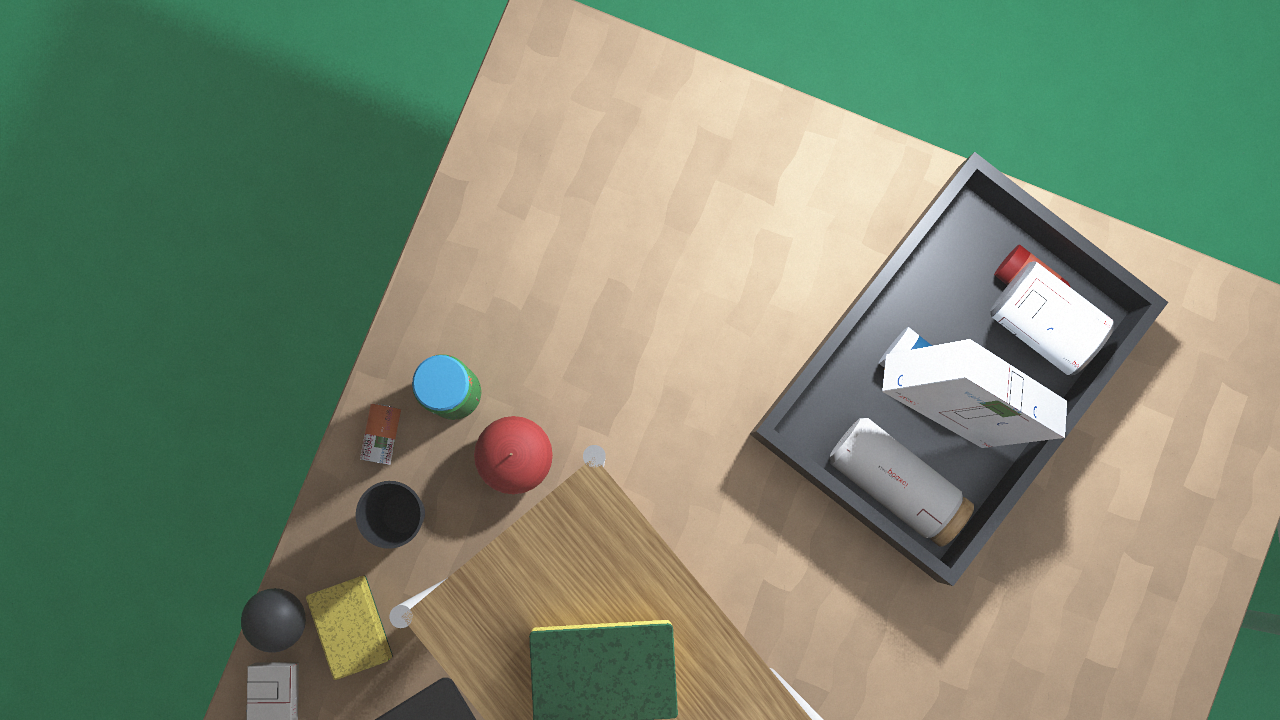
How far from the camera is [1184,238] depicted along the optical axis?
259.7 centimetres

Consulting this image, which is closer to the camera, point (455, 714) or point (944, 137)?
point (455, 714)

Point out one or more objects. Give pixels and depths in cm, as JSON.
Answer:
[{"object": "sponge", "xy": [349, 627], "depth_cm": 160.5}, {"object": "battery", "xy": [380, 434], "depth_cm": 163.0}]

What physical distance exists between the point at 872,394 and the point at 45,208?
5.081 feet

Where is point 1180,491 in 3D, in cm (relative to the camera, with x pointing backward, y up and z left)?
(-168.1, -14.5, -59.4)

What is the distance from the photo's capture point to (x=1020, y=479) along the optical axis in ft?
5.26

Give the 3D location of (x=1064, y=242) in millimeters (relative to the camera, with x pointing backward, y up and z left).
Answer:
(-1642, 126, -456)

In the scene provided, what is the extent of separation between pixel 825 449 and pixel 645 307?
0.824ft

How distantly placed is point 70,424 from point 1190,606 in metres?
1.77

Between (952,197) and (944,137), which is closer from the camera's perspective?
(952,197)

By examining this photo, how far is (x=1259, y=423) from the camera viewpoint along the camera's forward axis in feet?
5.54

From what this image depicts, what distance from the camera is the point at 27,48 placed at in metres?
2.57

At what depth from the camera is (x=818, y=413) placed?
1.68 meters

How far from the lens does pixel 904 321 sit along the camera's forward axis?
1.69 metres

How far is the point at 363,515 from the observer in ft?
5.15

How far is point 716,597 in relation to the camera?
5.437ft

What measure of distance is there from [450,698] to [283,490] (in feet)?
3.21
